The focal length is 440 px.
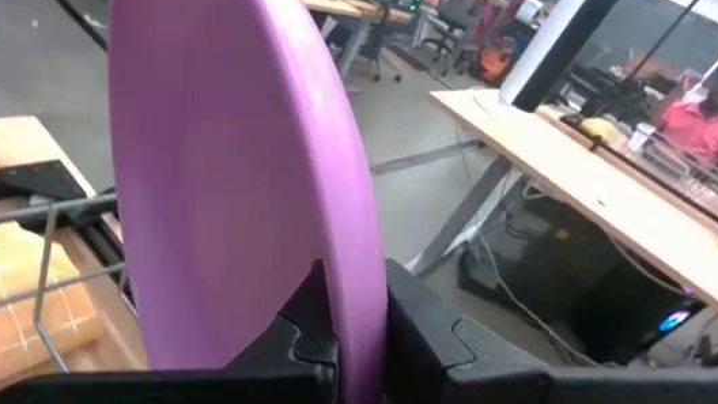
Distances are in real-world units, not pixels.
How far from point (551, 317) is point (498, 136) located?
1.02m

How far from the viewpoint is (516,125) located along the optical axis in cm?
177.2

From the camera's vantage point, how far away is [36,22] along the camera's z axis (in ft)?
7.59

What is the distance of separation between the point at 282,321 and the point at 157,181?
0.16 metres

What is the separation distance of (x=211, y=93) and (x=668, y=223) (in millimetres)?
1857

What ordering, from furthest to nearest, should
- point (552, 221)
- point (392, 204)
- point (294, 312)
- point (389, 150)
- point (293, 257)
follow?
point (389, 150)
point (392, 204)
point (552, 221)
point (293, 257)
point (294, 312)

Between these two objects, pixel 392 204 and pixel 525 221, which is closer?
pixel 525 221

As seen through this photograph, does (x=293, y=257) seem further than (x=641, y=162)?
No

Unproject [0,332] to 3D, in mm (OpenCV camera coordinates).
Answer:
(-255, 93, 296)

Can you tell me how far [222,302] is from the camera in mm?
184

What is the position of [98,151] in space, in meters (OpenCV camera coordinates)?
(-1.079, -0.208, 1.758)

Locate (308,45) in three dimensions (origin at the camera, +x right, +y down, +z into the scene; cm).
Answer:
(-0.9, -2.7, 7.7)

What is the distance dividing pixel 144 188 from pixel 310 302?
0.17m

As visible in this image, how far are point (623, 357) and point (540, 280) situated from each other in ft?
1.76

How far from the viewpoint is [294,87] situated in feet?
0.23

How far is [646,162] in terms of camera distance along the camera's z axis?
2.07m

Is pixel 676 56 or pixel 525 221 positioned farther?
pixel 676 56

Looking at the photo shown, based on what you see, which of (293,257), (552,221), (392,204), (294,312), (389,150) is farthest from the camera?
(389,150)

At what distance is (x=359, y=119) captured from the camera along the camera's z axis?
3.21 metres

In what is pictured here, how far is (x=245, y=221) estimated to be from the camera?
16.8 cm

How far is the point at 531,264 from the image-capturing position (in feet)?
6.64

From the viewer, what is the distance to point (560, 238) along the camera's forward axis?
1.94 metres

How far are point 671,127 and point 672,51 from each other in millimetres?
741
